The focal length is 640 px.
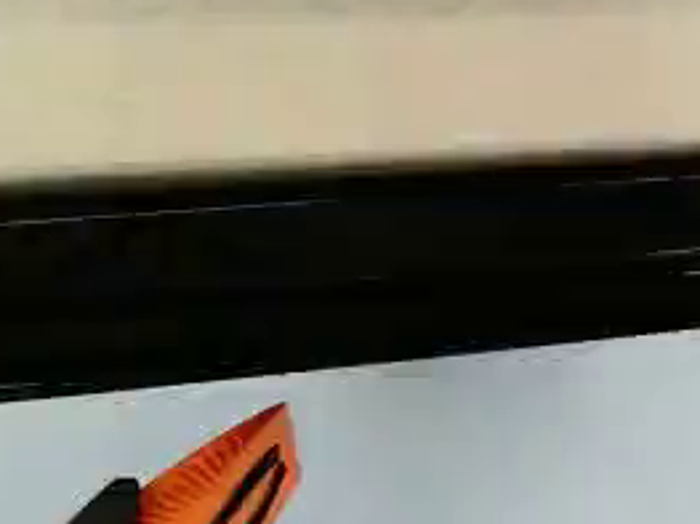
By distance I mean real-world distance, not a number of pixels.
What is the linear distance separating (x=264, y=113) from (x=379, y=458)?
0.84 meters

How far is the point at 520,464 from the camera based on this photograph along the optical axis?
890mm

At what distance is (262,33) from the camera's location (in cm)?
13.2

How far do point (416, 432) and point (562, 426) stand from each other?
0.21 metres

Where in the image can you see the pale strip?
[467, 41]

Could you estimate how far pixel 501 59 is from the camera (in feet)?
0.42

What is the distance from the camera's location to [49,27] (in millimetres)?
136

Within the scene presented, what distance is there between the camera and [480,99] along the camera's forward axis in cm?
12.7

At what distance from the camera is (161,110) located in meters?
0.13

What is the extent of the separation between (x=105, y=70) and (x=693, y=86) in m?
0.12

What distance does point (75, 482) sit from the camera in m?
0.96

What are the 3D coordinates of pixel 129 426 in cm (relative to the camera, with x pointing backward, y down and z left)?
(-95.7, 22.1, 27.9)

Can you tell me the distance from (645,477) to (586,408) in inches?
5.54

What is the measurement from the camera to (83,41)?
13.6cm

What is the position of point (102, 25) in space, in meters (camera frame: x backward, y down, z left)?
(-0.135, -0.043, 0.043)
